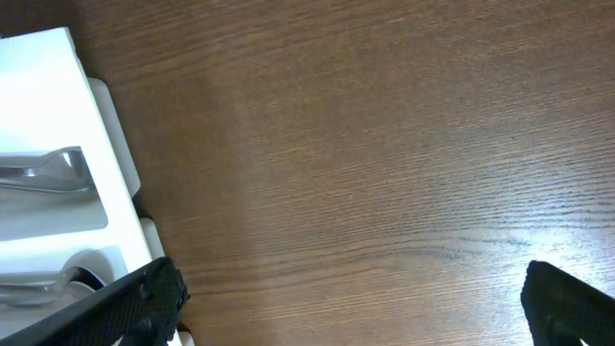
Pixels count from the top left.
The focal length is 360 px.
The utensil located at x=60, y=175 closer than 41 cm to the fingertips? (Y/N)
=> Y
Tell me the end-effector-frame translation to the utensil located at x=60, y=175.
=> left by 21.3 cm, down by 5.6 cm and forward by 15.3 cm
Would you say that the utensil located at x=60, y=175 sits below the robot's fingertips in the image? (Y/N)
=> N
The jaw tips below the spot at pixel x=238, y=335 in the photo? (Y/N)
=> N
